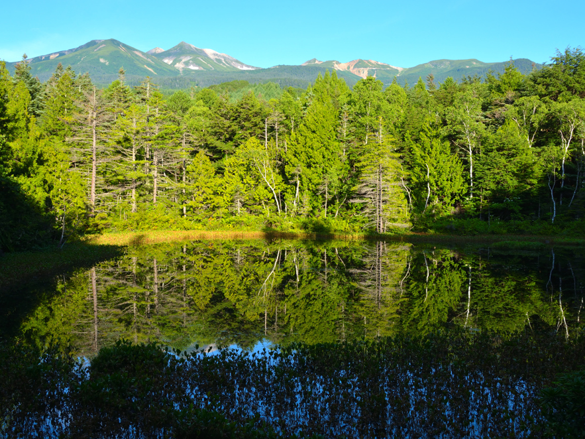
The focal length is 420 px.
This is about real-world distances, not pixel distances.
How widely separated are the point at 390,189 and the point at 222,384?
120 ft

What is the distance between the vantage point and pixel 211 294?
18.4 meters

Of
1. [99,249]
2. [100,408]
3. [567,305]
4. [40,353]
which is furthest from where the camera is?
[99,249]

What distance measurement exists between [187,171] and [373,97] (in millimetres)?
29403

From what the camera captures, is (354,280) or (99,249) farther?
(99,249)

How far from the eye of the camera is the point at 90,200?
38.8 metres

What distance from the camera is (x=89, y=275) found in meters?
22.1

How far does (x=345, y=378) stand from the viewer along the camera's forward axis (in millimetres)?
8335

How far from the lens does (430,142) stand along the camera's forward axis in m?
48.1

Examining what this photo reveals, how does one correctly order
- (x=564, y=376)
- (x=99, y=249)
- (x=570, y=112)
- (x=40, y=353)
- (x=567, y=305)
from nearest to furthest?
1. (x=564, y=376)
2. (x=40, y=353)
3. (x=567, y=305)
4. (x=99, y=249)
5. (x=570, y=112)

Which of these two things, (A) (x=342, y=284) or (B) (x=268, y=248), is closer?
(A) (x=342, y=284)

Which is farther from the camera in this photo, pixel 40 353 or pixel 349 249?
pixel 349 249

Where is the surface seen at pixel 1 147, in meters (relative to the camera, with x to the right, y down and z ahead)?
(-17.70, -4.37, 25.93)

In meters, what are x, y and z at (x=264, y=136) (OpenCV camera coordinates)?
(-3.78, -10.96, 56.37)

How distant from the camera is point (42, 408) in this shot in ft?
24.7

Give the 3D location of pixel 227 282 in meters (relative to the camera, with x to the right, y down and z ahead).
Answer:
(-3.21, 3.10, 20.94)

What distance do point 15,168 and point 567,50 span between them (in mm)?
58334

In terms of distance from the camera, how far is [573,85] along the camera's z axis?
4864 cm

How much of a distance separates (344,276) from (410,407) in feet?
48.2

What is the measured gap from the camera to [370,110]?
5816 centimetres

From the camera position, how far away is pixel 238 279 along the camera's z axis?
21.6 meters

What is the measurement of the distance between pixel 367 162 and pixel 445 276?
73.9 feet

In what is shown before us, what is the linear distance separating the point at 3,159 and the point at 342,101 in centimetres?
4996
